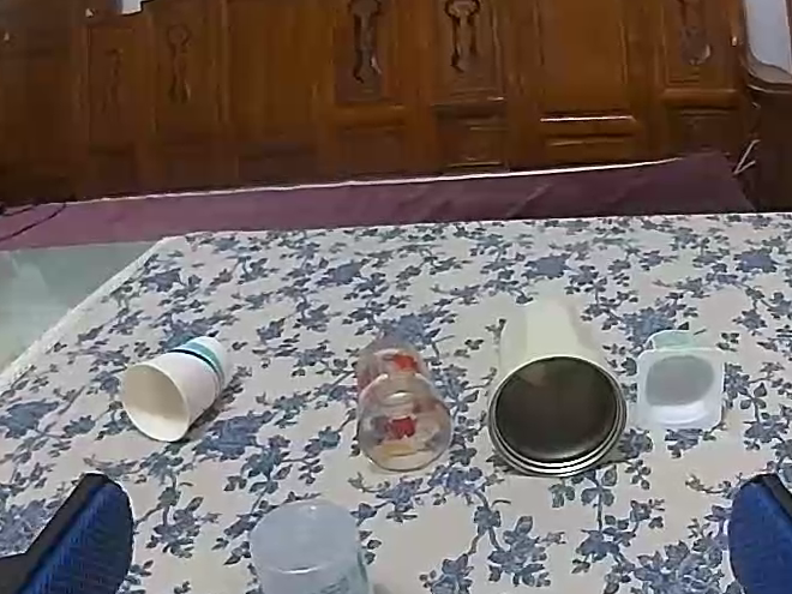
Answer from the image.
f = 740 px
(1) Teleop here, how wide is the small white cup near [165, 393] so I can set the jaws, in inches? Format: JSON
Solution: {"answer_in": 2.4}
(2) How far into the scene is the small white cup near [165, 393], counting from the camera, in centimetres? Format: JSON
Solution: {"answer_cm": 56.3}
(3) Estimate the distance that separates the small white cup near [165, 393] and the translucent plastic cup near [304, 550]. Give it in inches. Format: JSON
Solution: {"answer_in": 10.8}
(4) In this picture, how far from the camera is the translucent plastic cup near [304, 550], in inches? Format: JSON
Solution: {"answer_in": 13.3}
